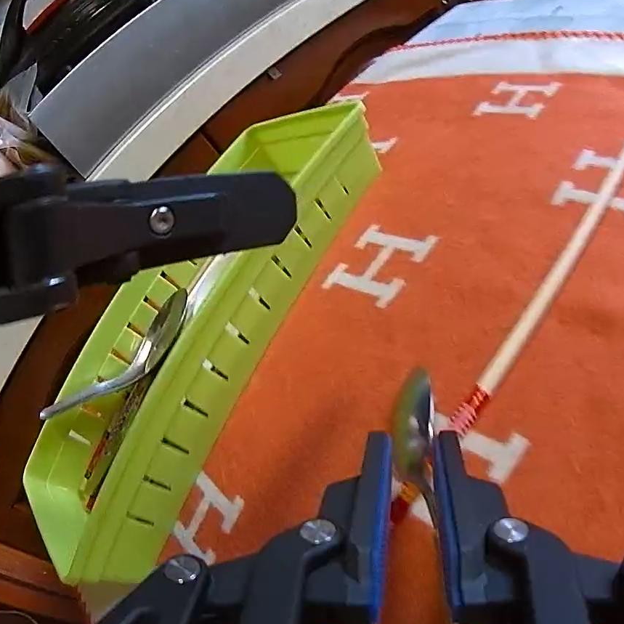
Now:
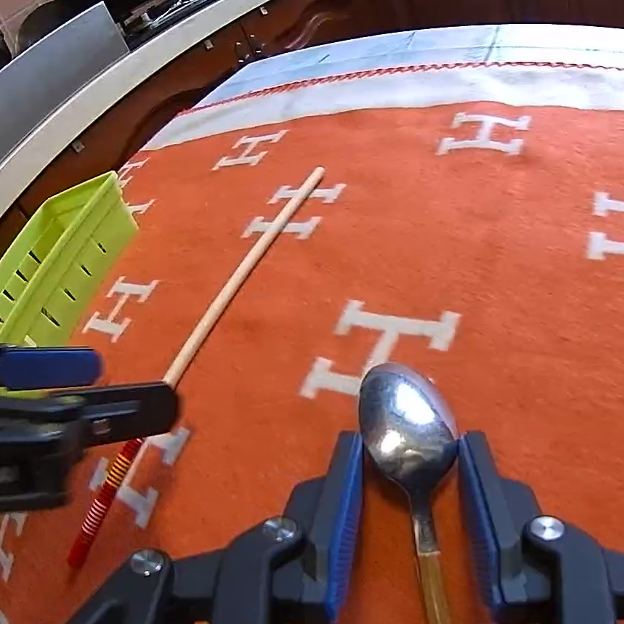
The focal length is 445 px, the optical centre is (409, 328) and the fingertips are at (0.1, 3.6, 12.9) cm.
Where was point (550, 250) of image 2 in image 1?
out of view
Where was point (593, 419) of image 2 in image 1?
out of view
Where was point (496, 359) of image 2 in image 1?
out of view
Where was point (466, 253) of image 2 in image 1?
out of view
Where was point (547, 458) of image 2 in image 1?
out of view
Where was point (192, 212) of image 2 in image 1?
[461, 161]
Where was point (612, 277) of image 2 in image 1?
out of view
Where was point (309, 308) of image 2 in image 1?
out of view
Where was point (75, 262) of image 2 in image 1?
[314, 202]
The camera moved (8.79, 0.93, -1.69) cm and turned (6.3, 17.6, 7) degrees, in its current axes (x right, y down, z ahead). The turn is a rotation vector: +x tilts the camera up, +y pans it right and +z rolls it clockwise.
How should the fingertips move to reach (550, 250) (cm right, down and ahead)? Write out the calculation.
Match in image 1: out of view, so can't triangulate
Depth ≈ 17.0 cm
Right of the camera ≈ 5.7 cm
Down from the camera ≈ -3.1 cm
Offset = (right, down, depth) - fingertips = (5.7, -3.1, 17.0) - (0.1, 3.6, 12.9) = (5.6, -6.7, 4.1) cm
Between the fingers? no
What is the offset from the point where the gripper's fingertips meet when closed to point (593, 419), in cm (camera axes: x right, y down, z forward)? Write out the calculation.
Match in image 1: out of view, so can't triangulate
Depth ≈ 12.6 cm
Right of the camera ≈ 5.6 cm
Down from the camera ≈ 2.8 cm
Offset = (right, down, depth) - fingertips = (5.6, 2.8, 12.6) - (0.1, 3.6, 12.9) = (5.5, -0.8, -0.3) cm
Between the fingers? no
